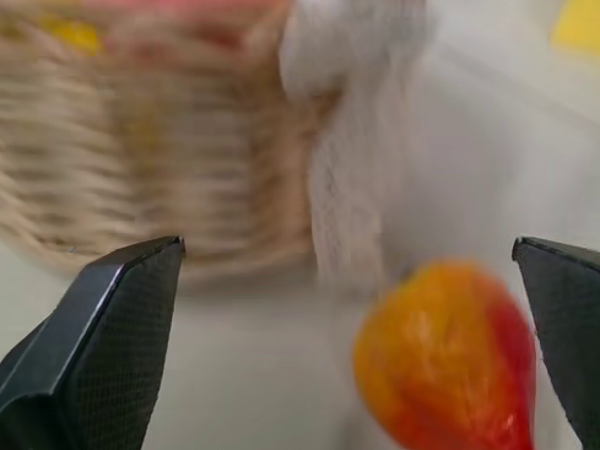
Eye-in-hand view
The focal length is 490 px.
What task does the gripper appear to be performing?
The gripper appears to be approaching the red and orange fruit-like object, possibly to pick it up.
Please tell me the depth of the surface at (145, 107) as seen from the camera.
0.125 m.
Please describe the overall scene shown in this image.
A woven, light brown basket with a white ribbon or strip of fabric at its side rests on a pale surface, with blurred pink, red and yellow colours at its top. A shiny red and orange object resembling a fruit lies in front of it. Two dark gripper fingers enter from the left and right edges, and much of the view is blurred.
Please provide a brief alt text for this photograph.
A blurry close-up shows a red and orange fruit-like object near a wicker basket, between two dark gripper fingers.
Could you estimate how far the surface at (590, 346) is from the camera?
0.074 m.
